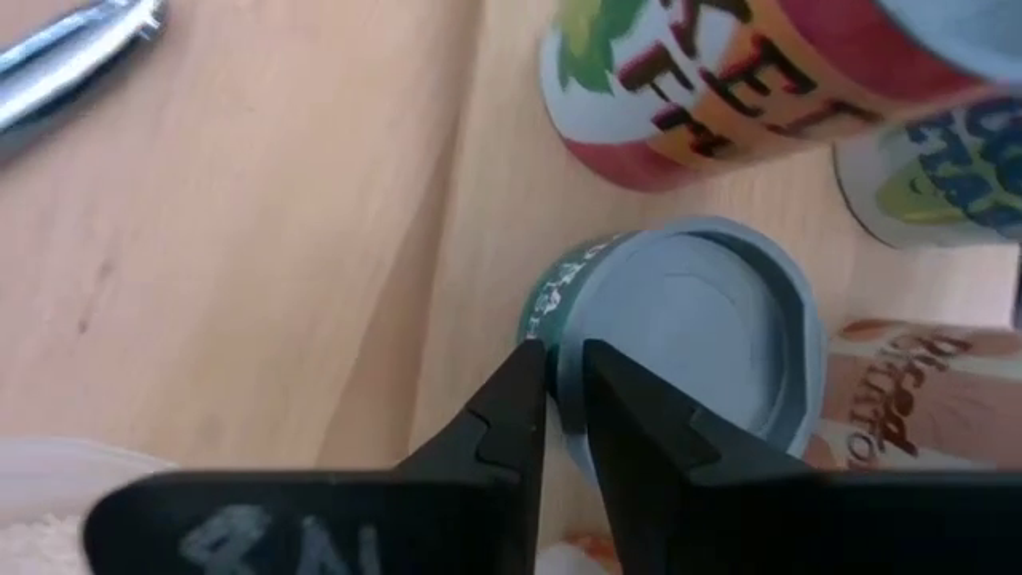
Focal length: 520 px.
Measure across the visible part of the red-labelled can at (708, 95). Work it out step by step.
Real size ≈ 8.6 cm
Endpoints: (543, 95), (994, 95)
Size in pixels = 994 − 543 = 451 px
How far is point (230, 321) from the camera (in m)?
0.154
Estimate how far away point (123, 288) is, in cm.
14.6
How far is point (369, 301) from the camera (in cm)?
16.5
